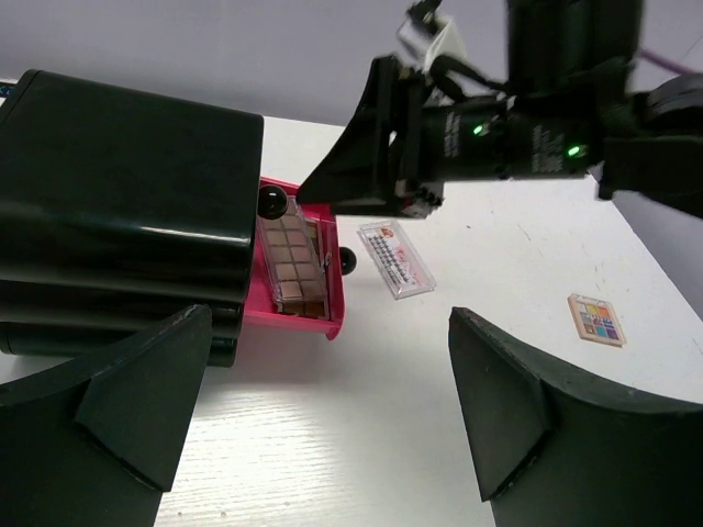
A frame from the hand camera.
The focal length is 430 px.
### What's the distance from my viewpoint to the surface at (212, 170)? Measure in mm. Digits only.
334

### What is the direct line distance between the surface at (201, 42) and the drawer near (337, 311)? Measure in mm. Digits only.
472

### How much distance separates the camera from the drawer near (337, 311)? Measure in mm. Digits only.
396

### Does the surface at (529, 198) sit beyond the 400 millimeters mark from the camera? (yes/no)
yes

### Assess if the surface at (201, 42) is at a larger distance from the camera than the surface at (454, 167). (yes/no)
yes

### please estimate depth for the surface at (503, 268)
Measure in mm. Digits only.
643

